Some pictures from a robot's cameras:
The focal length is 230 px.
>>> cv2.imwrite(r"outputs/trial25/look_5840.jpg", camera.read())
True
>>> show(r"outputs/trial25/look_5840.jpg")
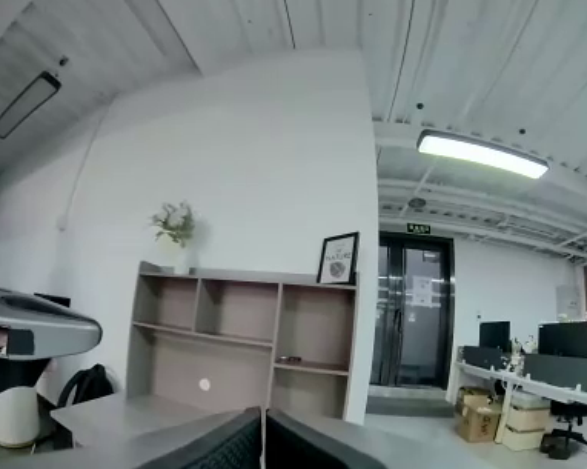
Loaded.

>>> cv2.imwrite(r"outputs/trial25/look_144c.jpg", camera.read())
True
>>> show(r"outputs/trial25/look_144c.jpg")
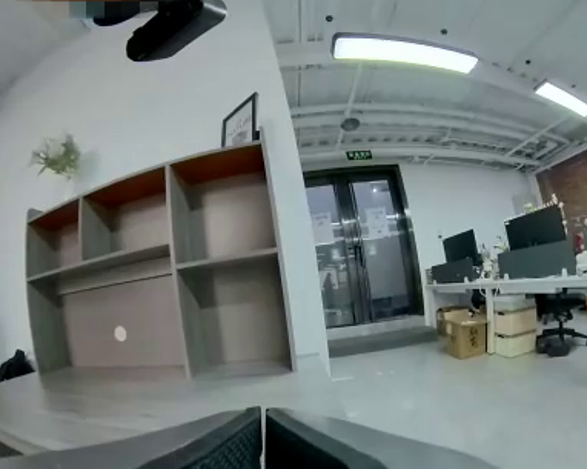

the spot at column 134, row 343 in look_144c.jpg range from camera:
0.59 m
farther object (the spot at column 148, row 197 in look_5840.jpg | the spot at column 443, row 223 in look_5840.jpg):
The spot at column 443, row 223 in look_5840.jpg
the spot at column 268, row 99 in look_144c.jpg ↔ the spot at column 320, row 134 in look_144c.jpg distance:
2.62 m
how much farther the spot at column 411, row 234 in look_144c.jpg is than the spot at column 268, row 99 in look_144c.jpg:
3.01 m
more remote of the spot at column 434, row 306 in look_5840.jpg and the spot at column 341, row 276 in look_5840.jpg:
The spot at column 434, row 306 in look_5840.jpg
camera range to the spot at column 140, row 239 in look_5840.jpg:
1.10 m
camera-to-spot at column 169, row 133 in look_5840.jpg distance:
1.37 m
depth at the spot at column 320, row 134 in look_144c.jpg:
3.21 m
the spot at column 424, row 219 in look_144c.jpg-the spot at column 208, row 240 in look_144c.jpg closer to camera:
The spot at column 208, row 240 in look_144c.jpg
